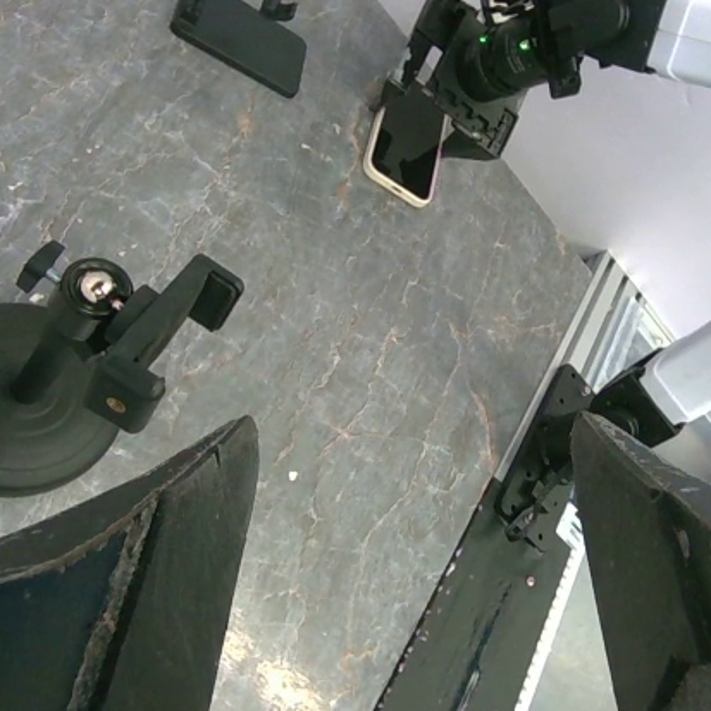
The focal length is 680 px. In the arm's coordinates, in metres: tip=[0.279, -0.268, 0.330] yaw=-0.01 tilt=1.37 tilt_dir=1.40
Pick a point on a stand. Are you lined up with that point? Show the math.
Stand: at (19, 395)
Where the gripper would land if lowered vertically: (85, 566)
Error right in the image ≈ -0.056 m
Error up in the image ≈ 0.082 m
Image right, in the arm's axes = (cos(yaw), sin(yaw)) = (cos(-0.01), sin(-0.01)) = (1.000, -0.010)
Image up, in the arm's axes = (-sin(yaw), cos(yaw)) = (0.010, 1.000)
Move = error right · image right + error up · image up = -0.056 · (1.000, -0.010) + 0.082 · (0.010, 1.000) = (-0.055, 0.083) m
Goal = tip + move = (0.279, -0.268) + (-0.055, 0.083) = (0.224, -0.185) m
Length of the move = √((-0.055)² + 0.083²) = 0.100 m
Lined up (within 0.02 m)? 0.100 ≥ 0.02, so no
